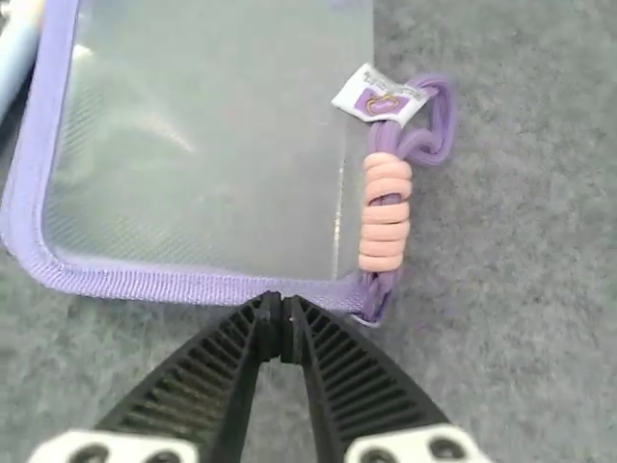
To fit around the pink coil located at (x=386, y=206), the fingers should spread 1.8 centimetres.
The span of the pink coil located at (x=386, y=206) along its longest direction is 4.8 centimetres.
The pink coil located at (x=386, y=206) appears at a camera distance of 16.5 centimetres.
